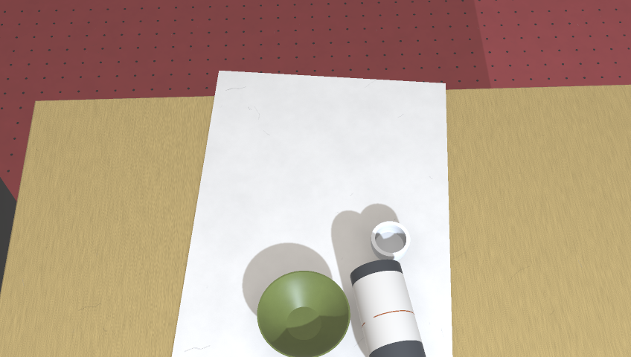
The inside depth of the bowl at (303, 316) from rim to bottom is 3.3 centimetres.
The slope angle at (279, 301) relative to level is 43°.
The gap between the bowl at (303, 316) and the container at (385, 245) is 7.2 centimetres.
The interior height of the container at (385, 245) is 1.8 centimetres.
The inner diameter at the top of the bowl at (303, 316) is 10.7 centimetres.
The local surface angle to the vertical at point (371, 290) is 62°.
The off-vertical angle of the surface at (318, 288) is 44°.
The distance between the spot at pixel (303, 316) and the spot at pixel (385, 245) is 14.3 centimetres.
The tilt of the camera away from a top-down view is 31°.
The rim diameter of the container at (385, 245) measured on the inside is 4.0 centimetres.
